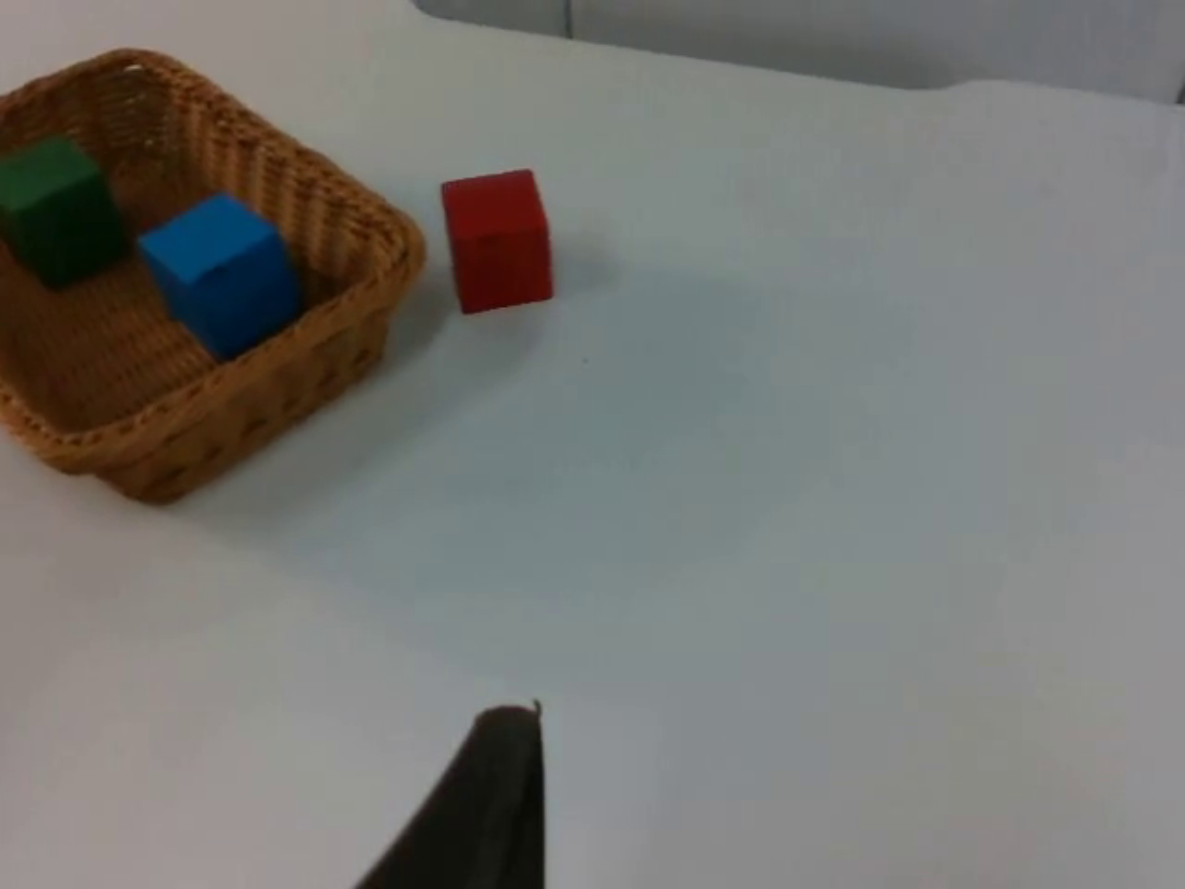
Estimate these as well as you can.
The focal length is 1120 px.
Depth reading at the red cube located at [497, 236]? 553 mm
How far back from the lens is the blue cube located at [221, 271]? 523 mm
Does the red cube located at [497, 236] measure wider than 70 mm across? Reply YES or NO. NO
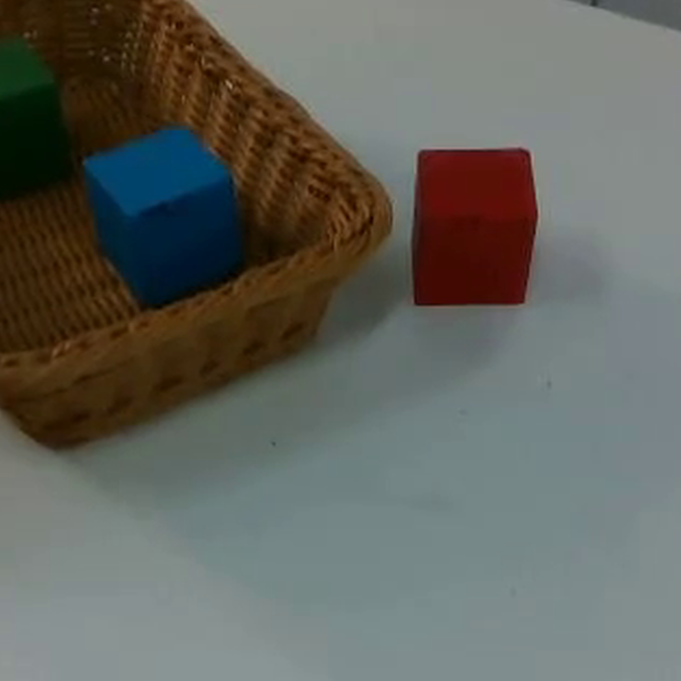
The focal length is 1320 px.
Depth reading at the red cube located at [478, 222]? 556 mm
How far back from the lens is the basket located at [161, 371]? 527 mm
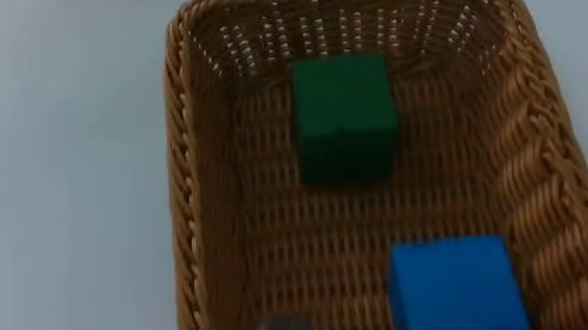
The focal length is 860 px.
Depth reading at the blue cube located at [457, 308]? 370 mm
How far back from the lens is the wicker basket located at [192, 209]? 405 mm
